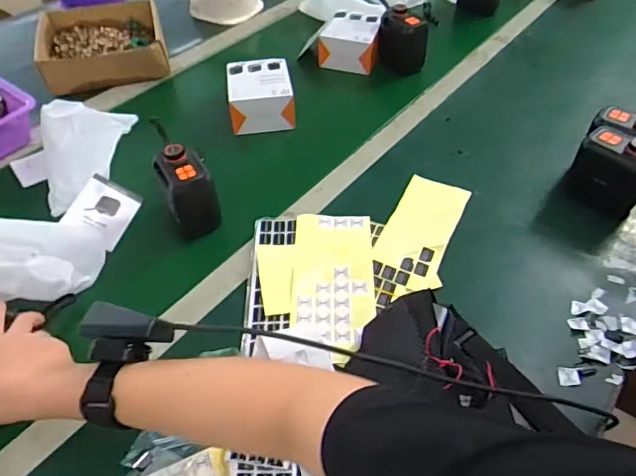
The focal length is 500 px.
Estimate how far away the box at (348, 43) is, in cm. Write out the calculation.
Edge pixels: (316, 43), (377, 43)
Actual size: about 11.5 cm
Size in the image = 377 - 316 = 61 px
Depth = focal length * actual size / size in the image = 500 * 11.5 / 61 = 94.3 cm
